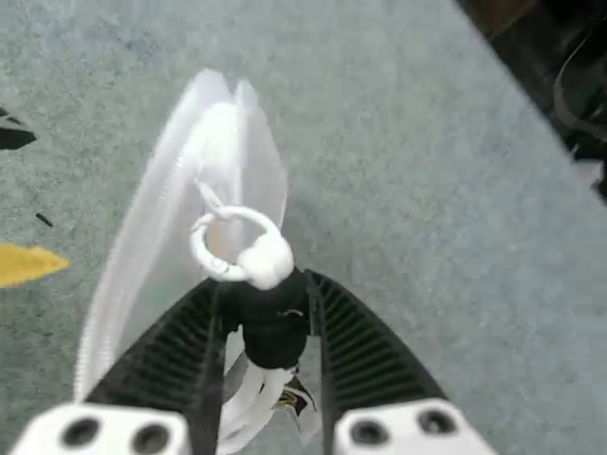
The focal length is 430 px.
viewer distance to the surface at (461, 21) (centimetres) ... 45.7
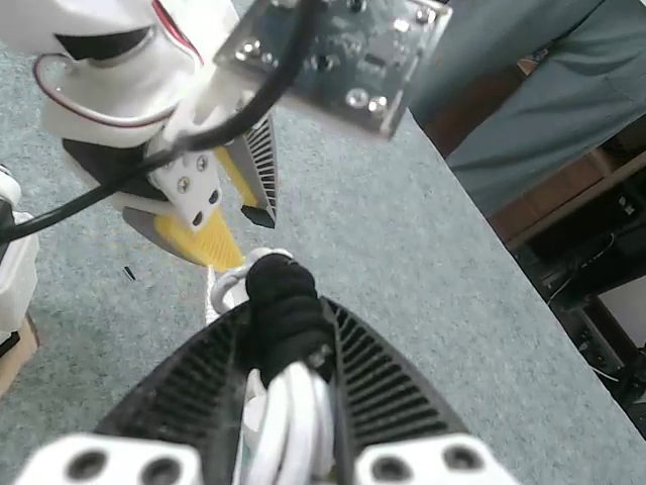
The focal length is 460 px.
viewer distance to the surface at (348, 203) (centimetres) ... 49.4
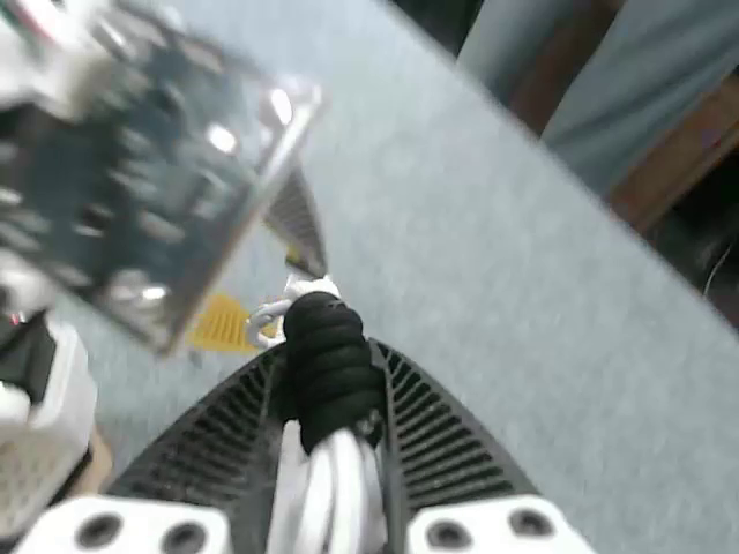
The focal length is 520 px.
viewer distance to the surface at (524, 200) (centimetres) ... 51.8
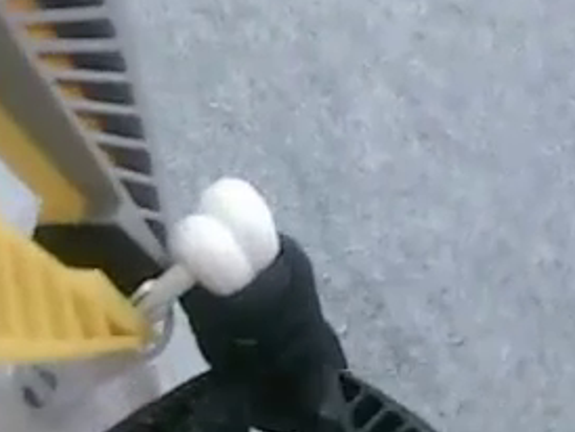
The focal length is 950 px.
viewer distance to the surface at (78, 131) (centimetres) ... 12.2
